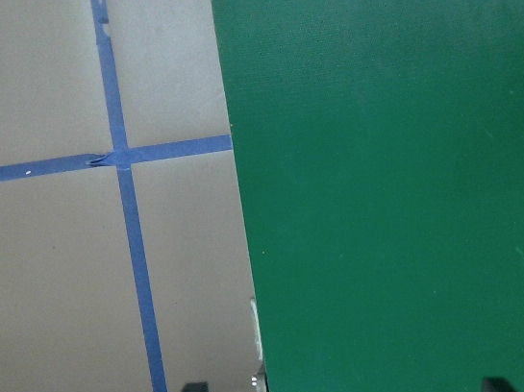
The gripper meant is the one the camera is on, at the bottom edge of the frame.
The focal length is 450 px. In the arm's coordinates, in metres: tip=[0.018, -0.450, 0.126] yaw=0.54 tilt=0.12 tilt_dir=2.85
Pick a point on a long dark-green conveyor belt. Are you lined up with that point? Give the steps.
Long dark-green conveyor belt: at (389, 119)
Where the gripper would land: (344, 342)
Error right in the image ≈ 0.024 m
Error up in the image ≈ 0.108 m
Image right, in the arm's axes = (cos(yaw), sin(yaw)) = (cos(0.54), sin(0.54)) = (0.858, 0.514)
Image up, in the arm's axes = (-sin(yaw), cos(yaw)) = (-0.514, 0.858)
Move = error right × image right + error up × image up = 0.024 × (0.858, 0.514) + 0.108 × (-0.514, 0.858) = (-0.035, 0.105) m
Goal = tip + move = (0.018, -0.450) + (-0.035, 0.105) = (-0.017, -0.345) m
Length of the move = √((-0.035)² + 0.105²) = 0.111 m
Lined up (within 0.02 m)? 0.111 ≥ 0.02, so no
